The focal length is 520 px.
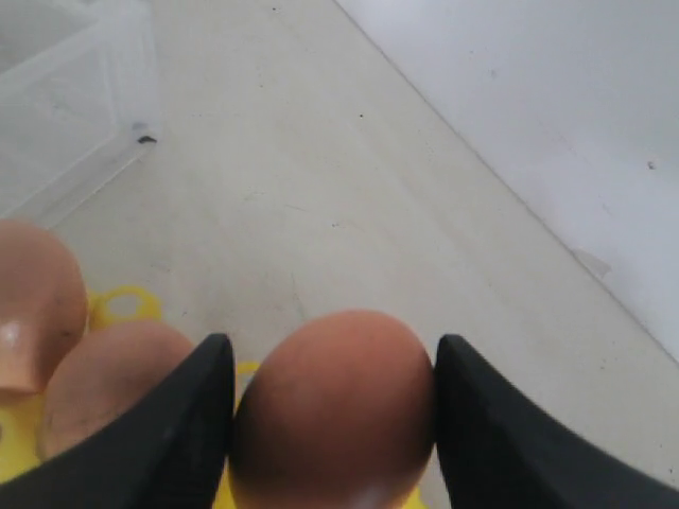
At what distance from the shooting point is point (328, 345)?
0.102 metres

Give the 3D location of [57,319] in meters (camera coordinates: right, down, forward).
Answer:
(-0.081, 0.025, 0.152)

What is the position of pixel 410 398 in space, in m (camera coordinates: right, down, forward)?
(0.014, 0.031, 0.099)

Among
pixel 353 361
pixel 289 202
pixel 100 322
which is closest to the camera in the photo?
pixel 353 361

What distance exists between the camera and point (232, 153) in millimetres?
282

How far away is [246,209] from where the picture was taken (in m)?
0.260

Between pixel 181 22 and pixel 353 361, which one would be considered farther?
pixel 181 22

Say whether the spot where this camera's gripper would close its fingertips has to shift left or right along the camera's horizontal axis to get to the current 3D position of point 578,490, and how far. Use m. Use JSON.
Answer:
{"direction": "right", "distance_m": 0.030}

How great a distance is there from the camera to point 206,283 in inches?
9.04

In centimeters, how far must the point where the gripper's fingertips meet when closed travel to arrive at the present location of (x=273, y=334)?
10.5

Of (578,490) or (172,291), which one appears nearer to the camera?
(578,490)

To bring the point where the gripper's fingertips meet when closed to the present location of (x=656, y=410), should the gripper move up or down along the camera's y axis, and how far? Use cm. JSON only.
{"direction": "down", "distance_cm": 4.8}

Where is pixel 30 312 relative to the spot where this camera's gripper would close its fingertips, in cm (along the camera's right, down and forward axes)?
(-8.4, -1.0, 2.4)

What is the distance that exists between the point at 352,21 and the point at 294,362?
0.342m

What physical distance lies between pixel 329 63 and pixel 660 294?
9.34 inches

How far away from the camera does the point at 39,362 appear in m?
0.149

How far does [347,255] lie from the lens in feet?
0.839

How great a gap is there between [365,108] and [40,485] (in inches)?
11.55

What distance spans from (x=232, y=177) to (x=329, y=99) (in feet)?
0.309

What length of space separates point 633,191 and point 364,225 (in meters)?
0.130

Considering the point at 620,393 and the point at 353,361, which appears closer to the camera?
the point at 353,361

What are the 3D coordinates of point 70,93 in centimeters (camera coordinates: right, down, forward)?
(-11.0, -5.7, 21.7)

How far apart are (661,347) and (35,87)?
0.302 metres

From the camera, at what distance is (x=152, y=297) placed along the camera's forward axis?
0.574 feet

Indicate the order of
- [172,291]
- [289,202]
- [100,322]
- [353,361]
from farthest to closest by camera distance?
1. [289,202]
2. [172,291]
3. [100,322]
4. [353,361]

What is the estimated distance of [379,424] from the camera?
0.307ft

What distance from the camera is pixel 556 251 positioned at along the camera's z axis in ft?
0.941
